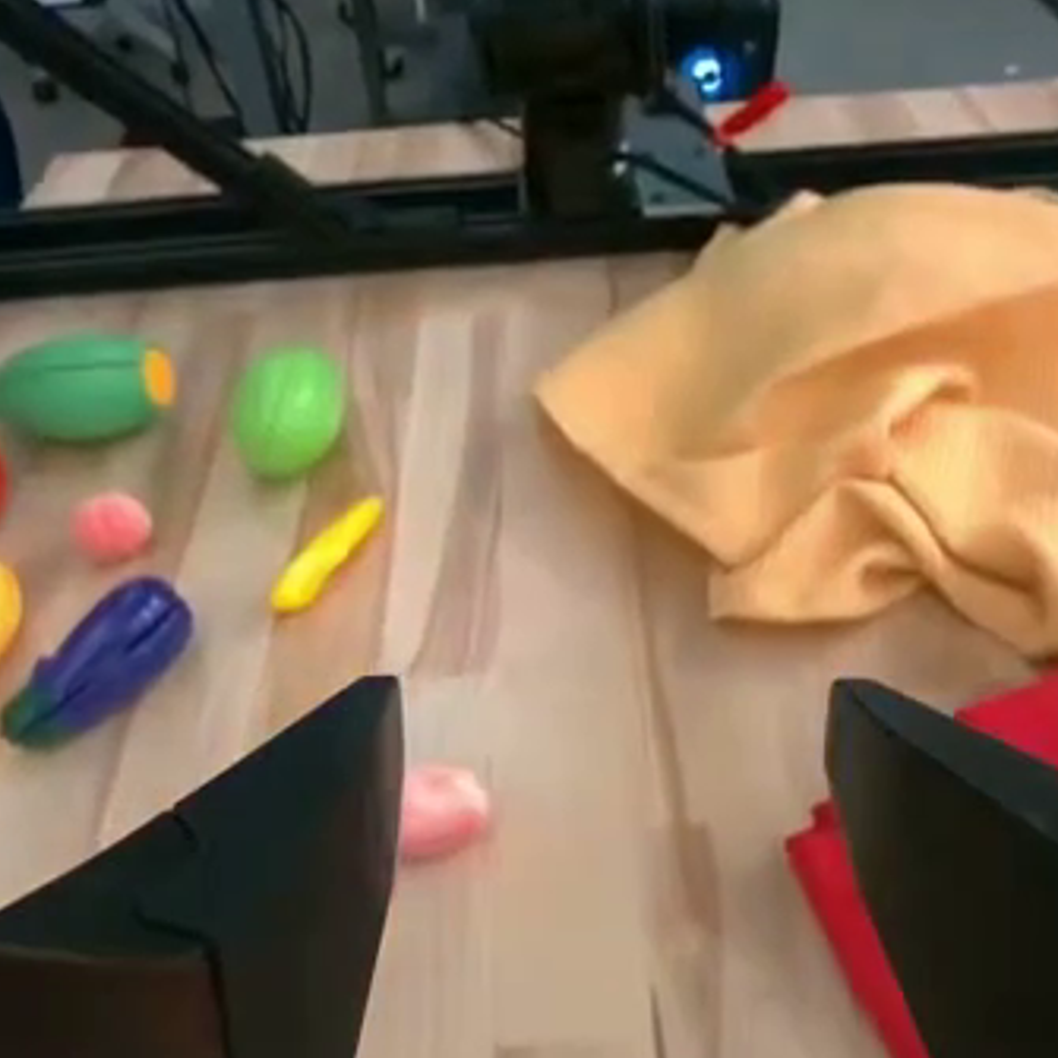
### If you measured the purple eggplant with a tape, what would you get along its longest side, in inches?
2.8

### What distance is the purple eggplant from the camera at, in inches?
13.9

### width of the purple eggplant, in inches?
1.2

